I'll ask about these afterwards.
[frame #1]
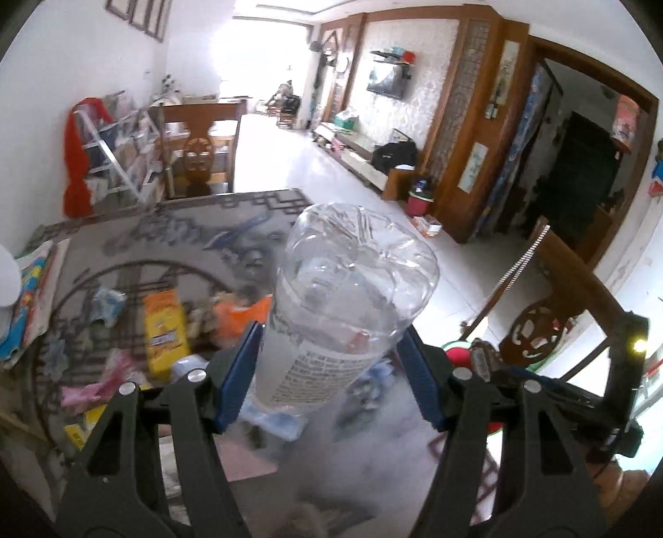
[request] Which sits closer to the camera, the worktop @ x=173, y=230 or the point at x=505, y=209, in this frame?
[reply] worktop @ x=173, y=230
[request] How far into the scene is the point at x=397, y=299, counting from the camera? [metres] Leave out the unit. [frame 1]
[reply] 0.08
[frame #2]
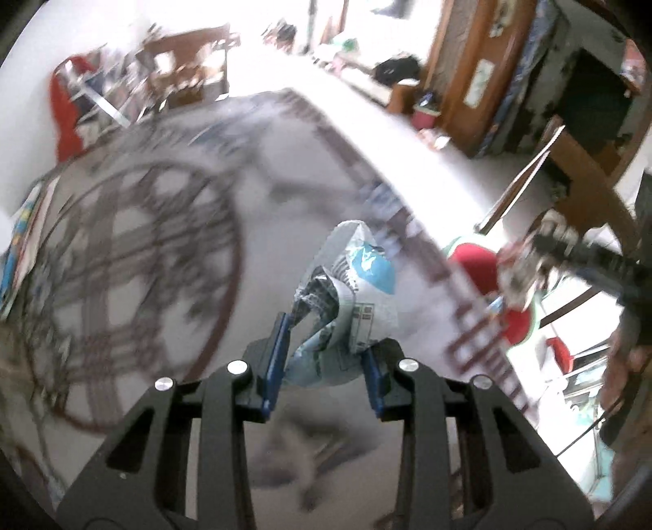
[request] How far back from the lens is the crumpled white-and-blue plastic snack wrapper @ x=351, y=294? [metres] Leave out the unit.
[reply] 0.09
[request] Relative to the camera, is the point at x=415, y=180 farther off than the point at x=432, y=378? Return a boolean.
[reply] true
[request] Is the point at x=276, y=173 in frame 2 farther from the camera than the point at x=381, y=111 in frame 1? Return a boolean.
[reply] false
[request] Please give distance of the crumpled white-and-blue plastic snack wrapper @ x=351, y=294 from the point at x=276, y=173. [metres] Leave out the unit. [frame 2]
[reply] 0.31
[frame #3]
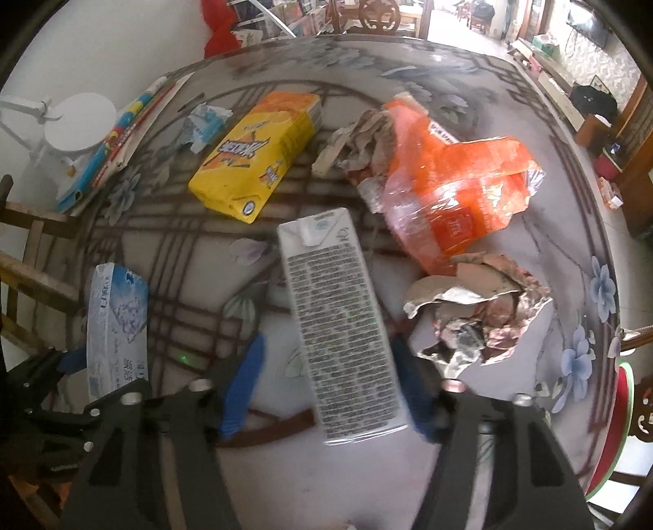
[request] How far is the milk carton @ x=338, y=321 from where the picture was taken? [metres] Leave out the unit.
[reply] 0.11
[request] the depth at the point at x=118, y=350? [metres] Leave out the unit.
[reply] 0.14
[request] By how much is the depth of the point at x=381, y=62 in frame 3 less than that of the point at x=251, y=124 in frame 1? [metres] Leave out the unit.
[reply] 3.90
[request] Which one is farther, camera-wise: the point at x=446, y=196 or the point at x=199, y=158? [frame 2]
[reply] point at x=446, y=196
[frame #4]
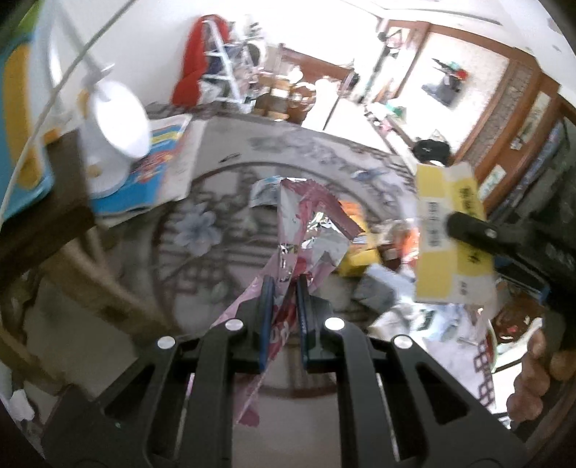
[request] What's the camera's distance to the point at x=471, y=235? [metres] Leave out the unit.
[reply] 0.11
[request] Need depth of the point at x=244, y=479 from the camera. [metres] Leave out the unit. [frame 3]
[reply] 0.13
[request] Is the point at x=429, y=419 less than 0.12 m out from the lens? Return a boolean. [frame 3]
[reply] true
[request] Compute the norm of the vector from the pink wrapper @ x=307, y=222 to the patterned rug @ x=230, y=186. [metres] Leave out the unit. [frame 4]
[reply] 0.30
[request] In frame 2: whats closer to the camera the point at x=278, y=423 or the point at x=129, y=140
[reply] point at x=278, y=423
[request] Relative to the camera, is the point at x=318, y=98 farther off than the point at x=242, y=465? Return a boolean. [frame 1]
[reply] true
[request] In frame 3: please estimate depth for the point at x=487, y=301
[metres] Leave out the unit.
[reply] 0.10
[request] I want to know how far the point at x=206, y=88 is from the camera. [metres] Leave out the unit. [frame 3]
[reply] 0.31
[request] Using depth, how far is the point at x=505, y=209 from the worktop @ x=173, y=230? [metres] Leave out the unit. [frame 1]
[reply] 3.12
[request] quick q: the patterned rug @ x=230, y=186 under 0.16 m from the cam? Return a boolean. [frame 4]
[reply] false
